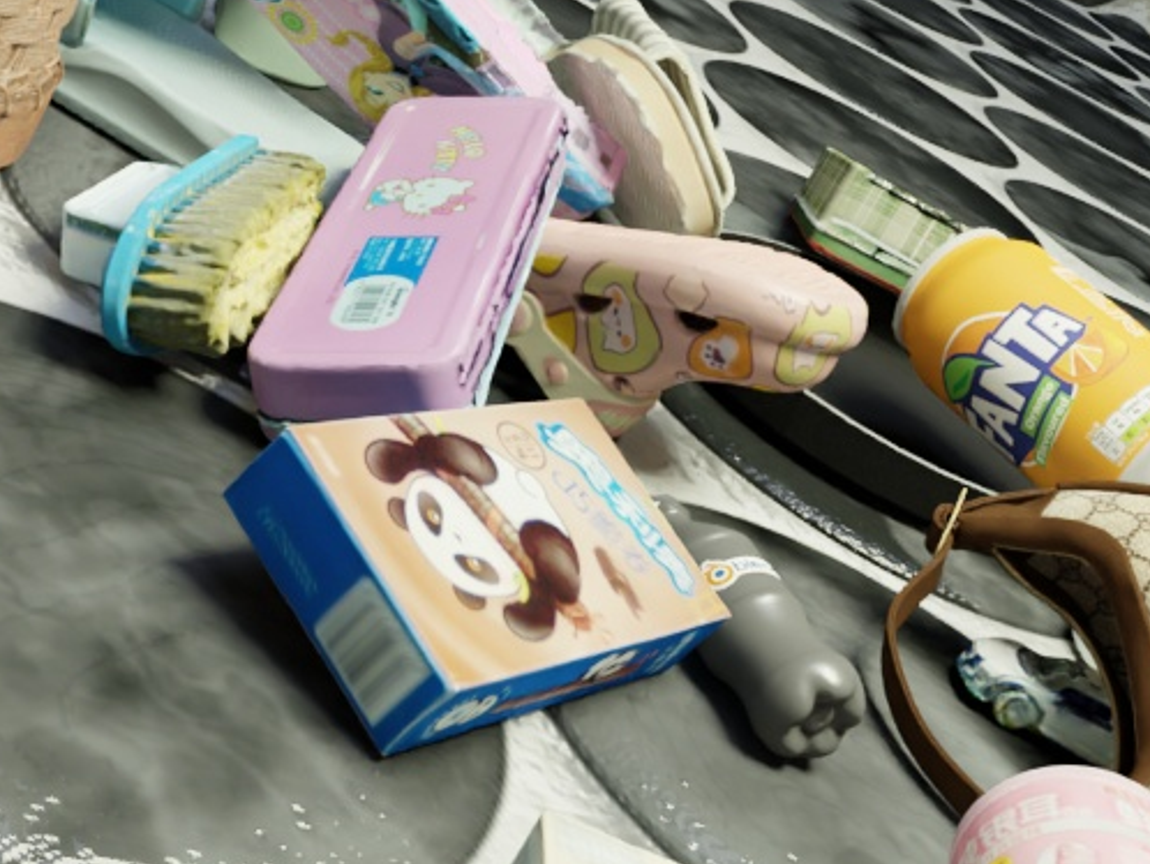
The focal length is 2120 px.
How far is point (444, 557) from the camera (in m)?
0.60
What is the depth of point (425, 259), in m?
0.73
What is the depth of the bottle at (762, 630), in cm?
68.2
